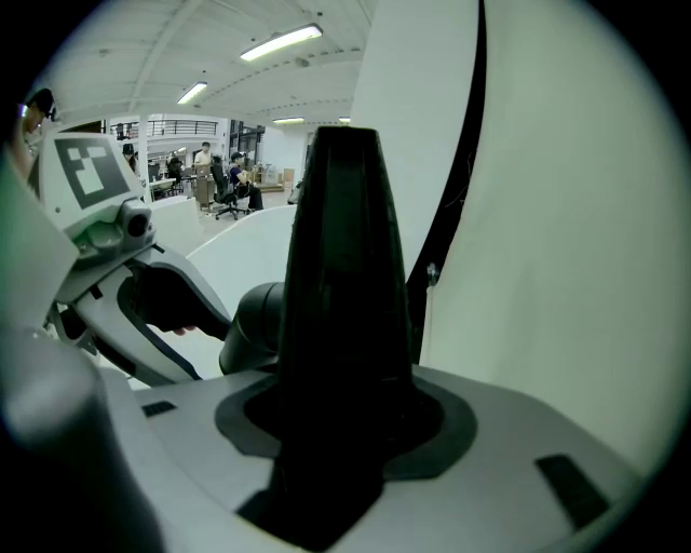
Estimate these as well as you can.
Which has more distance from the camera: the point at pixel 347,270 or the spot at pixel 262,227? the spot at pixel 262,227
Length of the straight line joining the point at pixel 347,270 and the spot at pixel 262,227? roughly 1071 mm
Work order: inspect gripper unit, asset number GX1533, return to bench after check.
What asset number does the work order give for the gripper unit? The asset number is GX1533.
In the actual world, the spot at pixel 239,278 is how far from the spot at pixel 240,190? roughly 2190 mm
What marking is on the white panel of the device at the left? It has a square black-and-white marker made of blocky shapes.
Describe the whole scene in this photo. A fisheye view shows a dark tapered piece rising from a grey base in the foreground, with another grey and black device carrying a square marker to the left. Pale panels fill the right side. In the background is a bright workspace with people, office chairs and ceiling lights.
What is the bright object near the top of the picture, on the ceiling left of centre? It is a long, lit ceiling light.
